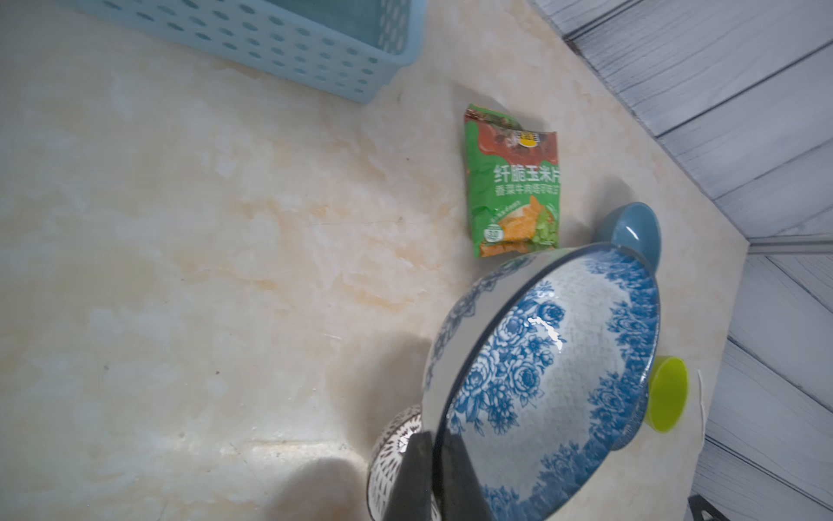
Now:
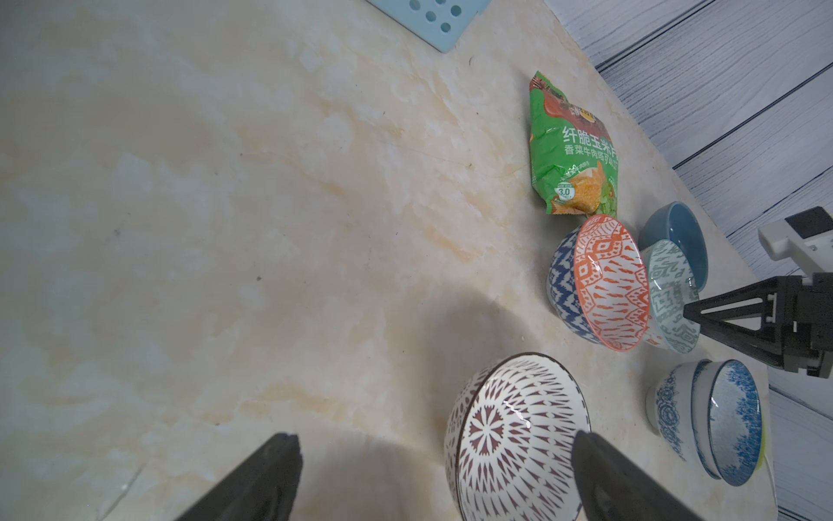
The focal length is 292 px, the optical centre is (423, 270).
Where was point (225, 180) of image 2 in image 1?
[174, 305]
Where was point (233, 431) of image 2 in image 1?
[220, 473]
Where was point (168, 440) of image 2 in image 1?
[178, 486]
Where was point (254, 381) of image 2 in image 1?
[228, 441]
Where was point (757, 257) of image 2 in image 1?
[746, 218]
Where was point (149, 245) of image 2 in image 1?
[131, 371]
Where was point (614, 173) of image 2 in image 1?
[555, 197]
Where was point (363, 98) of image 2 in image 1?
[284, 188]
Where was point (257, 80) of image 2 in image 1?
[181, 207]
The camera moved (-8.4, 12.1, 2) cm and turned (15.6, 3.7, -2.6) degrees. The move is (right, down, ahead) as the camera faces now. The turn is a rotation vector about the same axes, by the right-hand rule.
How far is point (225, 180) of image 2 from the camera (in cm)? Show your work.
Match in image 1: (174, 305)
Lens distortion: small
Without the rotation = (174, 305) rotated by (-15.6, -3.7, 2.6) degrees = (116, 382)
Shift in y = 382 - 180 = 202 px
Pixels from centre = 382 - 270 = 112 px
Depth = (focal length * move down - pixels from centre * move ahead) / shift = (292 * 12.1 - 112 * 2) / 202 = (3533.2 - 224) / 202 = 3309.2 / 202 = 16.4 cm
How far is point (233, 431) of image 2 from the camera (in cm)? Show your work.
Match in image 1: (220, 473)
Lens distortion: small, but non-square pixels can throw off triangulation
Depth ≈ 15.5 cm
